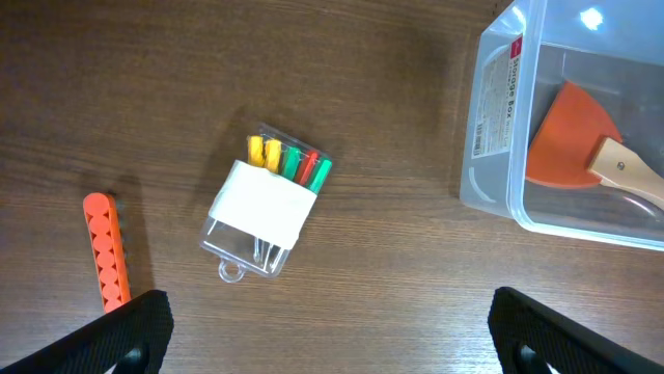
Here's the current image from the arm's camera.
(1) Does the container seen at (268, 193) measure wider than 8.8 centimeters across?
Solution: No
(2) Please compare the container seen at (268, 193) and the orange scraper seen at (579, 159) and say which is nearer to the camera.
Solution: The container
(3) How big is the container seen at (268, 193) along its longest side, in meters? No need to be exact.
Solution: 0.14 meters
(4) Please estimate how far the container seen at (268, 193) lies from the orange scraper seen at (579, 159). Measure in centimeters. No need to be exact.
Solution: 28 centimeters
